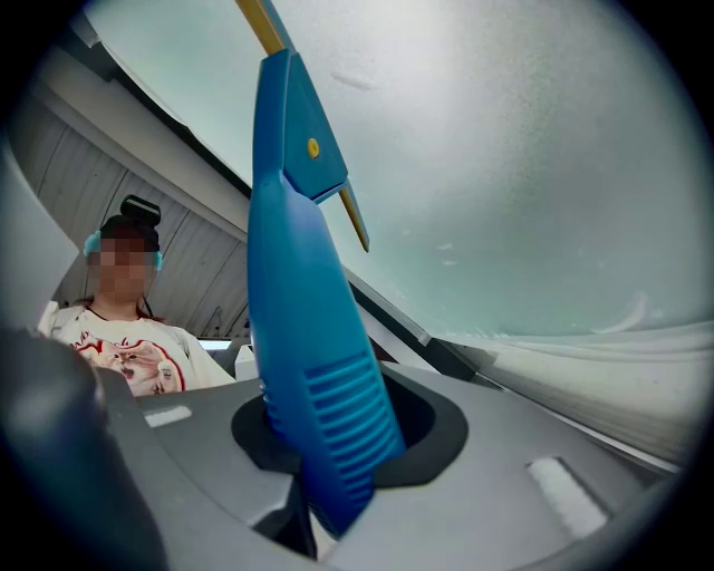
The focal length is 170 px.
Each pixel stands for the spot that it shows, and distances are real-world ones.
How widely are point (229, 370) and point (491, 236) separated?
449.8 cm

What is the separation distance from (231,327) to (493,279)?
3365 mm

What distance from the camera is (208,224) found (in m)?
1.395

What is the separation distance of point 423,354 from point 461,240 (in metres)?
0.840

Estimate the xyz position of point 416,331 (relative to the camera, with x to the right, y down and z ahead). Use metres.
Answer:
(0.321, 0.275, 0.813)

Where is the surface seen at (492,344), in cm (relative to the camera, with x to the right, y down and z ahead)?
(21.2, 10.1, 20.6)

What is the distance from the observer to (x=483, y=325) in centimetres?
19.2

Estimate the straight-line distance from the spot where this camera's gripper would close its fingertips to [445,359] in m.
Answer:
0.866

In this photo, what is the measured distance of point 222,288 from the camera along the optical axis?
1966mm

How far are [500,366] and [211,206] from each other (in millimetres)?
2266

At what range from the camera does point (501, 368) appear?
0.569m

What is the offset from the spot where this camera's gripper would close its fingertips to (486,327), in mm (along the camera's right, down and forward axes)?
(185, 13, 81)

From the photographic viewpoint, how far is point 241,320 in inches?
102.45

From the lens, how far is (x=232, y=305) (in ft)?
7.420

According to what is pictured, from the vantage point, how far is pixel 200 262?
153.3 cm

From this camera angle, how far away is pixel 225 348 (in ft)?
6.970

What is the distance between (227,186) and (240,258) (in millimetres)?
1040

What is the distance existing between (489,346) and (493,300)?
0.533 feet

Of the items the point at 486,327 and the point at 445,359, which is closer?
the point at 486,327

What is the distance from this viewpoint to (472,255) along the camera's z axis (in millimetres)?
113

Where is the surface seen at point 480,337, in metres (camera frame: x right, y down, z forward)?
(0.208, 0.097, 0.231)
